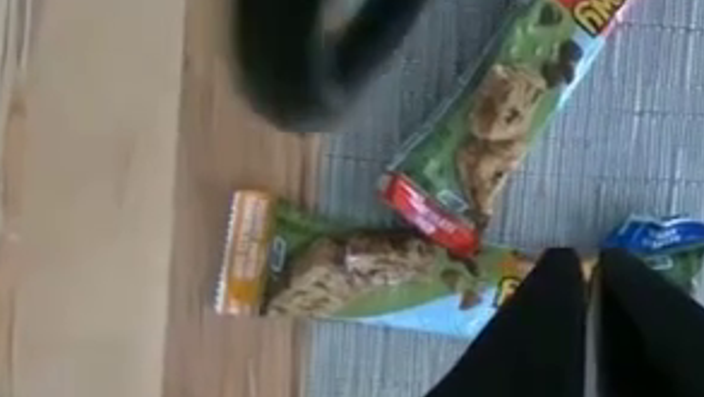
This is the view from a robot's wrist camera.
Operator: Say which is nearer to the lens: the surface at <659, 299> or the surface at <534, 249>. Use a full sentence.
Robot: Of the surface at <659, 299> and the surface at <534, 249>, the shallower in depth is the surface at <659, 299>.
Operator: Let me know the depth of the surface at <524, 210>. Use a full sentence.
Robot: The range from the camera to the surface at <524, 210> is 269 mm.
Operator: Could you estimate how far the surface at <212, 335> is from the camera? Use a full sentence.
Robot: From where the picture was taken, the surface at <212, 335> is about 275 mm away.
Operator: Find the distance between the surface at <522, 253> and the camera. Use a full sentence.
Robot: The distance from the camera to the surface at <522, 253> is 266 mm.
Operator: Give me the range from the camera to the surface at <486, 15>. Use a full sentence.
Robot: Judging by eye, the surface at <486, 15> is 258 mm from the camera.
